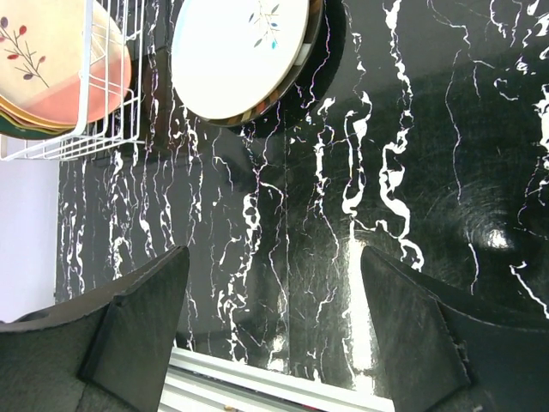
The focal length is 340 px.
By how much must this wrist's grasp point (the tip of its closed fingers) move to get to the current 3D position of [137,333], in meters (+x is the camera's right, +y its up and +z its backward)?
(-0.038, -0.016, 0.055)

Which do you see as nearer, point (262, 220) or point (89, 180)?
point (262, 220)

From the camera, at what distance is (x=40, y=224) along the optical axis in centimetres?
76.1

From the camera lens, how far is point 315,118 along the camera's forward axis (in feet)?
1.184

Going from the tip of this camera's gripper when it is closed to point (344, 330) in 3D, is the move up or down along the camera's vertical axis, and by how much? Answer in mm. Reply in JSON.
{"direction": "down", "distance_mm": 99}

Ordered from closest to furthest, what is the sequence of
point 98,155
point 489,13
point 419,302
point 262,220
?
point 419,302
point 489,13
point 262,220
point 98,155

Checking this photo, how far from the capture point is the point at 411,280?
10.1 centimetres

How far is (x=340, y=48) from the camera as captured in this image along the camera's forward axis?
1.142 feet

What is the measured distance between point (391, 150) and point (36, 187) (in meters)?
0.794

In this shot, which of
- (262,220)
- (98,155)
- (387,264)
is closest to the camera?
(387,264)

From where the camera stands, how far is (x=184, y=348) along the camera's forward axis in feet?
1.509

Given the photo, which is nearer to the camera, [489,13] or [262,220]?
[489,13]

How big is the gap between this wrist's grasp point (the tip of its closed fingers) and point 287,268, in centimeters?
22.6

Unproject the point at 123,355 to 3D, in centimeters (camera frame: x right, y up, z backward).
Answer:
(-4.0, -3.8, -8.6)

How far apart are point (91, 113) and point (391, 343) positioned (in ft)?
1.800

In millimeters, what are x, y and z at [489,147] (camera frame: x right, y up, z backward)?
(169, 50, -267)

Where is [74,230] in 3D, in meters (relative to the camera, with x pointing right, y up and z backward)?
(-0.407, -0.041, -0.665)

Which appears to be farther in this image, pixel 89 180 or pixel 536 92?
pixel 89 180

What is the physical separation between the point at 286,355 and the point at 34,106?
478 mm

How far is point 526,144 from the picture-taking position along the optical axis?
0.253m

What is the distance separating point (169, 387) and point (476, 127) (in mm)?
493

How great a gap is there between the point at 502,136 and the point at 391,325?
0.746ft

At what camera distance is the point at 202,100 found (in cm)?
40.6

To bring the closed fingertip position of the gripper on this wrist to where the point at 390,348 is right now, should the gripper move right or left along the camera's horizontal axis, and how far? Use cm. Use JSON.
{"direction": "right", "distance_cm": 3.9}

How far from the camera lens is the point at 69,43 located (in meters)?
0.492

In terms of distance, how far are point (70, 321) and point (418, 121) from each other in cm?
30.3

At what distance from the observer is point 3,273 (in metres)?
0.702
